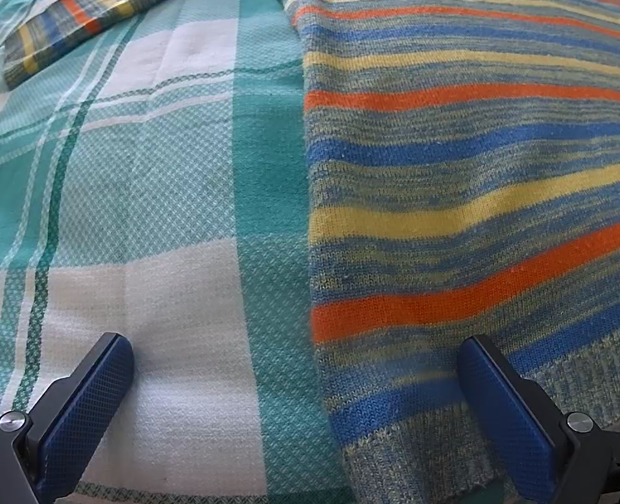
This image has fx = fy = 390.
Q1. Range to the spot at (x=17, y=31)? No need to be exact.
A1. approximately 25 cm

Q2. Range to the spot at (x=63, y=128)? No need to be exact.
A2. approximately 16 cm

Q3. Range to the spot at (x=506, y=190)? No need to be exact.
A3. approximately 12 cm

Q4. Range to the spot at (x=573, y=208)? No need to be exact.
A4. approximately 11 cm

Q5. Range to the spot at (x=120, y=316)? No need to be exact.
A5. approximately 11 cm

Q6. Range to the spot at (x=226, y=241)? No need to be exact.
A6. approximately 11 cm

